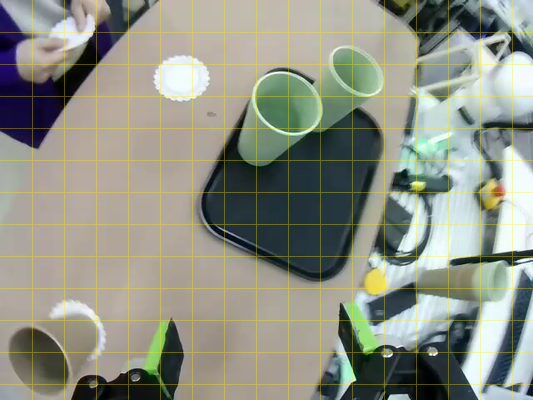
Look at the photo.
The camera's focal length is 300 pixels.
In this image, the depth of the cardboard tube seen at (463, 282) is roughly 536 millimeters.
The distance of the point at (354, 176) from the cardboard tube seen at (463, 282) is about 342 millimeters.
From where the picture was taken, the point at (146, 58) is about 464 millimeters away.
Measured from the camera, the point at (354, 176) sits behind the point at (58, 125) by 127 millimeters.
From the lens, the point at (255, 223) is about 468 millimeters away.
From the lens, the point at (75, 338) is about 284 millimeters away.
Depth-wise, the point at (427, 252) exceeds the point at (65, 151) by 326 millimeters.
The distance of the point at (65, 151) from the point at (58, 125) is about 50 millimeters.
